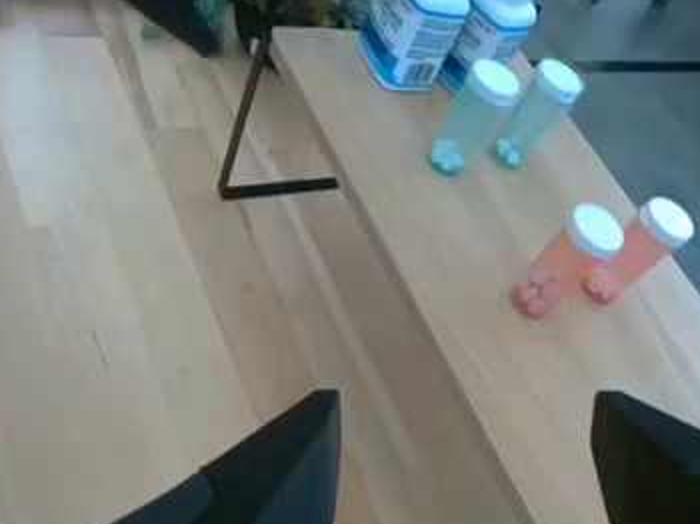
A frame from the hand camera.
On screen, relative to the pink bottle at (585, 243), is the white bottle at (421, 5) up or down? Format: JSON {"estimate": "up"}
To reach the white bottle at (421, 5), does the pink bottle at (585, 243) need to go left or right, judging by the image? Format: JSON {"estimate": "left"}
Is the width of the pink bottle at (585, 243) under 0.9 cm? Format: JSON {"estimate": false}
